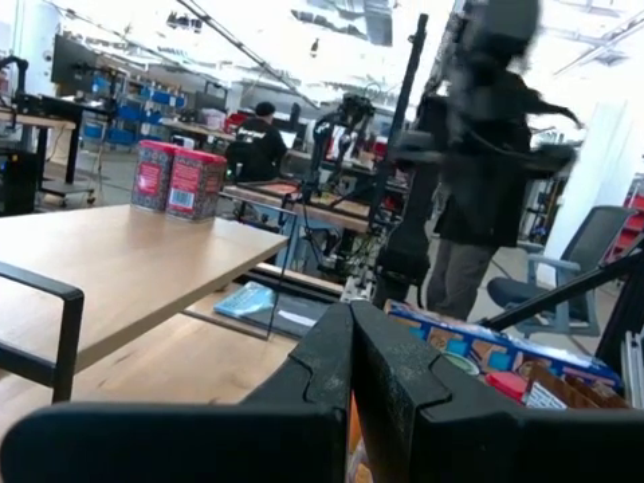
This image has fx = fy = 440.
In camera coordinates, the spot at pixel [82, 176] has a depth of 400 cm.
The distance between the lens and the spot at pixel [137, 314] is 25 cm.
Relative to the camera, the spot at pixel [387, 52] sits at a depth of 419 cm.
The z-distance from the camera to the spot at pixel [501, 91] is 43 cm.
